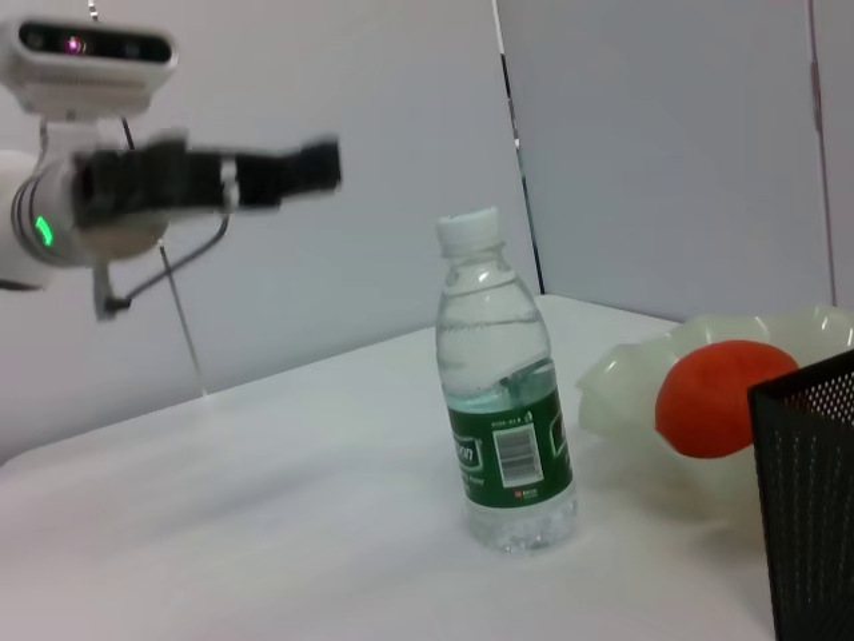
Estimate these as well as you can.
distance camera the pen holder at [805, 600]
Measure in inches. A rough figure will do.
12 inches

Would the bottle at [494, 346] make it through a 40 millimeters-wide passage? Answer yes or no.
no

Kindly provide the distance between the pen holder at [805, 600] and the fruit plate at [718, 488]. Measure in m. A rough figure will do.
0.10 meters

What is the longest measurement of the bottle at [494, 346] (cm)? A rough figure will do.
18 centimeters

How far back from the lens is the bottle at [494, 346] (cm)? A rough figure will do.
39 centimeters

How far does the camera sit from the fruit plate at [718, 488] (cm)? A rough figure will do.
39 centimeters

